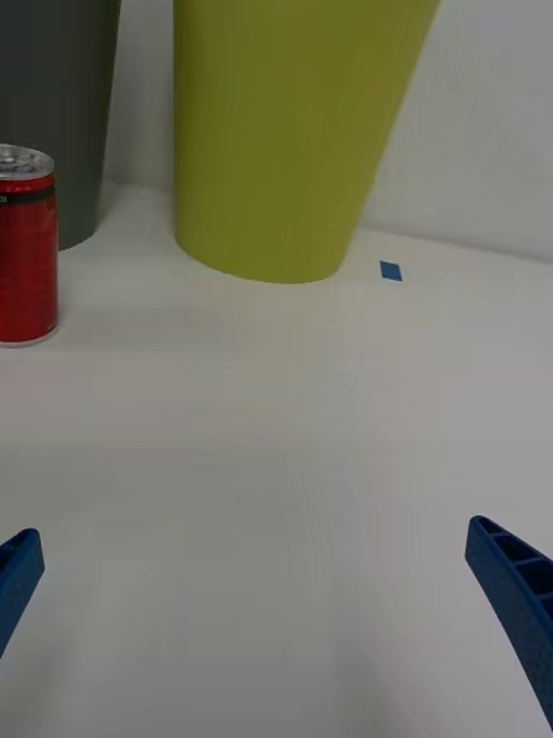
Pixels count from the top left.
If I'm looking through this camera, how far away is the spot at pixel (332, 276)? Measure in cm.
Looks like 50.7 cm.

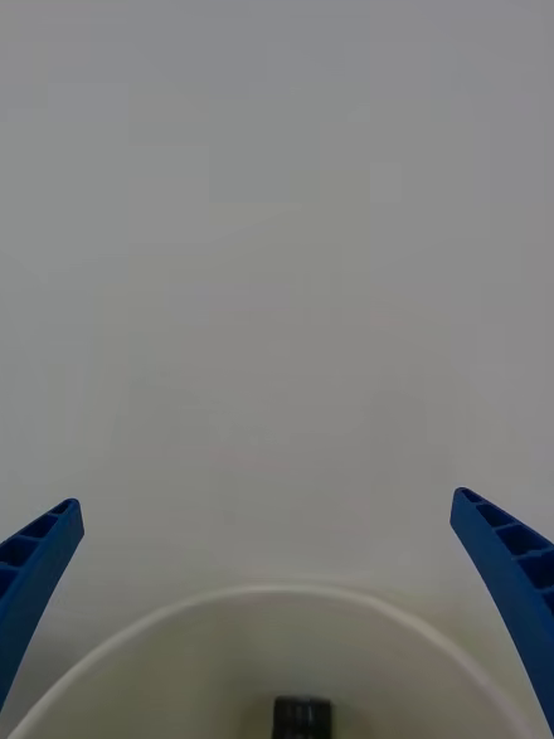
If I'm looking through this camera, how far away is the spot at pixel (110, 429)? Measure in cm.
Looks like 26.8 cm.

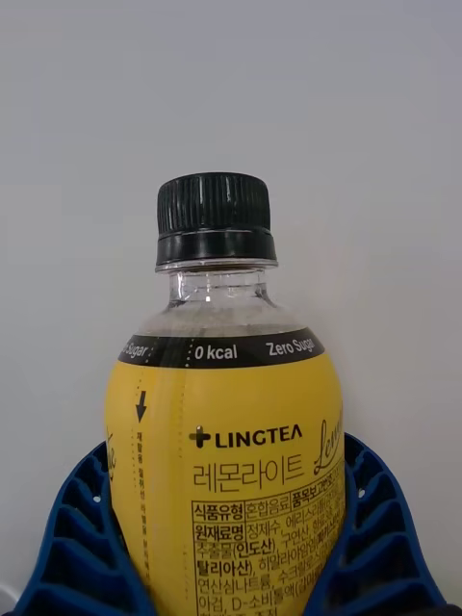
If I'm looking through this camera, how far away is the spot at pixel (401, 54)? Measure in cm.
Looks like 18.8 cm.

